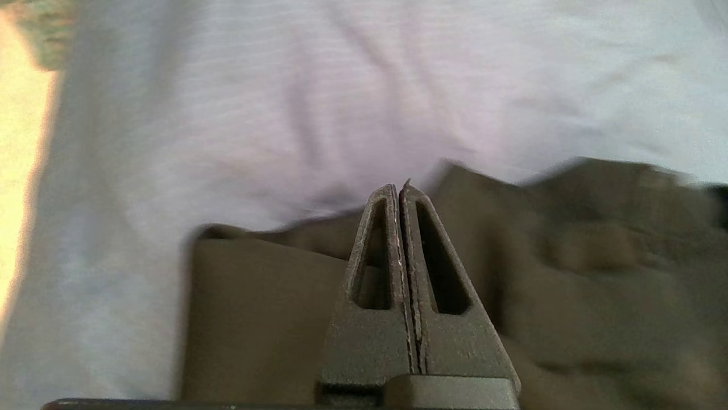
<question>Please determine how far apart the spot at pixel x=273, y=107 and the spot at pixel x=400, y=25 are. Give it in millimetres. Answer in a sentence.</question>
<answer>A straight line from the spot at pixel x=273, y=107 to the spot at pixel x=400, y=25 would be 134 mm long.</answer>
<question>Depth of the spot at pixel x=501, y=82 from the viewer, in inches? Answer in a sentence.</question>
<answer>The spot at pixel x=501, y=82 is at a depth of 13.5 in.</answer>
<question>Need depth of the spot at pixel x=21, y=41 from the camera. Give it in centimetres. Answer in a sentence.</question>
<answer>In this image, the depth of the spot at pixel x=21, y=41 is roughly 20.2 cm.</answer>
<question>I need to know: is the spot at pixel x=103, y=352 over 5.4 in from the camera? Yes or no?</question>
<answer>Yes.</answer>
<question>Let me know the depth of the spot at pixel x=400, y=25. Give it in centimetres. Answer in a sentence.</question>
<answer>From the viewpoint of this photo, the spot at pixel x=400, y=25 is 29.6 cm away.</answer>
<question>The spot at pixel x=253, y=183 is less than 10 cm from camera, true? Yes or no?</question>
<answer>No.</answer>
